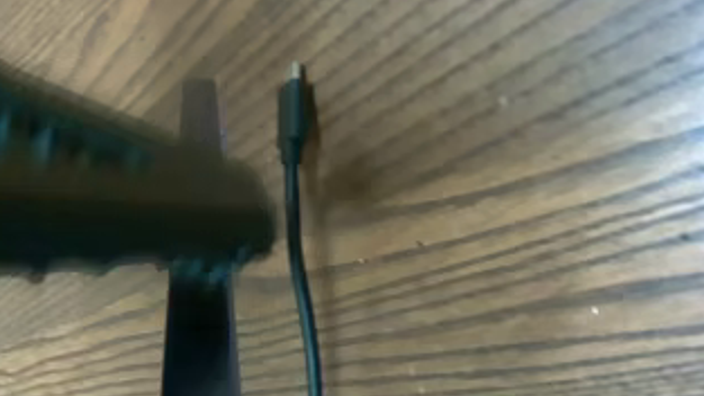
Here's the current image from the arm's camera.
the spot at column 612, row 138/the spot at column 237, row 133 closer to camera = spot at column 612, row 138
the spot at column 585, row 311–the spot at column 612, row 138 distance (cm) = 4.2
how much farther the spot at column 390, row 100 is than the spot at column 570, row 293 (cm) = 2.9
